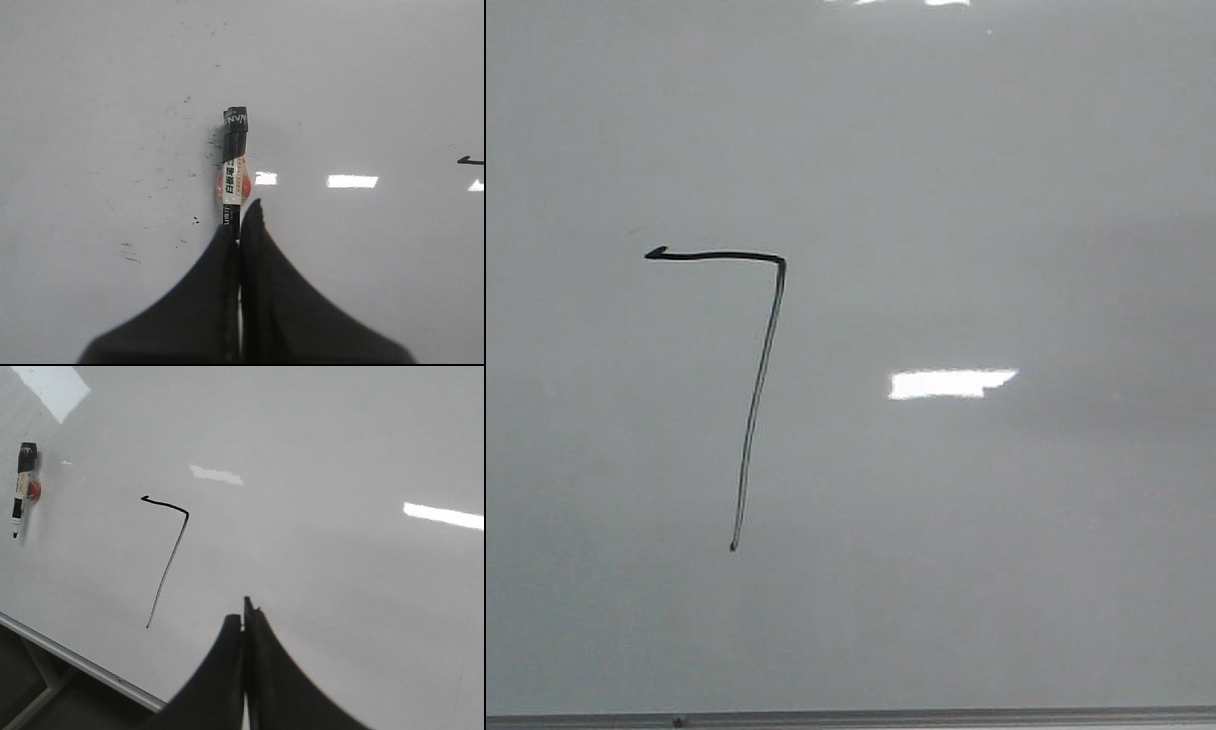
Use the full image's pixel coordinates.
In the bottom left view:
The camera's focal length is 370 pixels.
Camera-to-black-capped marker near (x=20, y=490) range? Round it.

around 0.56 m

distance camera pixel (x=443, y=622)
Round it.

around 0.31 m

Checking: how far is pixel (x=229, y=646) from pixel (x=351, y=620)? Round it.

around 0.28 m

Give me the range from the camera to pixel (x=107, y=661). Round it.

around 0.50 m

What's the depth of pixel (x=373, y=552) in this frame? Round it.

around 0.34 m

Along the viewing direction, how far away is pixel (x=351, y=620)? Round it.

around 0.35 m

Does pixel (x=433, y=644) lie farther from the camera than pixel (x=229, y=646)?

yes

